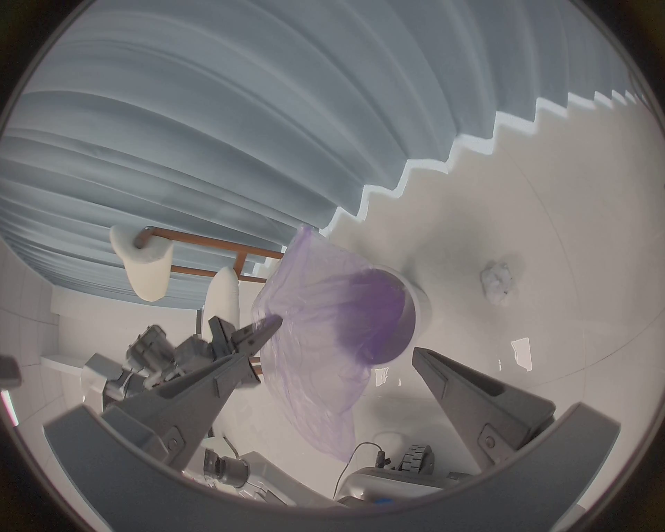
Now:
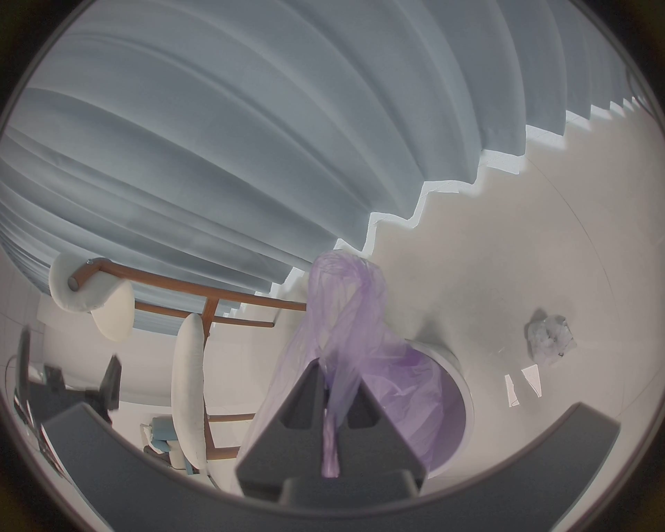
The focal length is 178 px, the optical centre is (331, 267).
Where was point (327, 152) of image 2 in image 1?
[327, 140]
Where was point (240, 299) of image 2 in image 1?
[265, 254]
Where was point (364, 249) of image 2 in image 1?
[359, 214]
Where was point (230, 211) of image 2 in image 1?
[253, 186]
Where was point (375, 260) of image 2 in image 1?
[367, 223]
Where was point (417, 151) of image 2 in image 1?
[399, 136]
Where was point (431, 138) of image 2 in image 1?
[408, 128]
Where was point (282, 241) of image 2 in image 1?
[293, 209]
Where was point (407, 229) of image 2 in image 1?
[393, 198]
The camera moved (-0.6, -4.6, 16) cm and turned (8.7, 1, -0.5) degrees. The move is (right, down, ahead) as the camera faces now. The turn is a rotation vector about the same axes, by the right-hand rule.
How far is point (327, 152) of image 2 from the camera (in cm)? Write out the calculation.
In image 1: (327, 140)
Lens distortion: too large to triangulate
Depth by eye ≈ 36.4 cm
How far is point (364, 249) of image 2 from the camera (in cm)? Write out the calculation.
In image 1: (359, 214)
Lens distortion: small
With the camera's turn undone = (359, 214) rotated by (-8.7, -1, 0.5) degrees = (355, 243)
Parallax in x = 355 - 364 = -9 px, too small to triangulate
Depth by eye ≈ 61.9 cm
